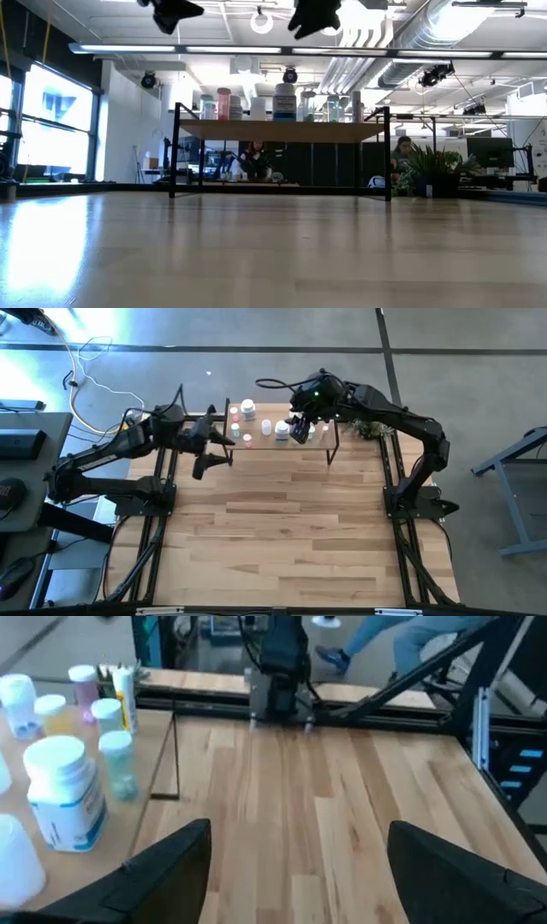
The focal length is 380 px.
Where along the depth axis is point <346, 711>, counting from the camera? A rough figure will do. Tell me briefly.
Answer:
0.75 metres.
I want to know how far point <543, 825> is from point <20, 643>. A rough figure will do. Tell me briefly.
Answer:
3.53 metres or so.
How much is the distance from point <445, 748> to point <546, 857>? A rough figure will do. Tell me briefly.
Answer:
About 0.27 metres, straight-line.
For this image, determine the depth of point <177, 714>. A rough figure will do. Tell me briefly.
Answer:
0.73 metres from the camera.
Determine whether point <20, 643> is located at a distance greater than 2 metres from the camera.
Answer:
Yep
Which has the larger depth value, point <543, 825> or point <546, 857>? Answer in a sentence.
Answer:
It would be point <543, 825>.
What's the range from the camera to point <148, 650>? A rough figure will do. Tell me briefly.
Answer:
Roughly 2.13 metres from the viewpoint.
Determine the distance from point <148, 650> to point <177, 714>. A rough figure will do. Tell me briefly.
Answer:
Roughly 1.60 metres.
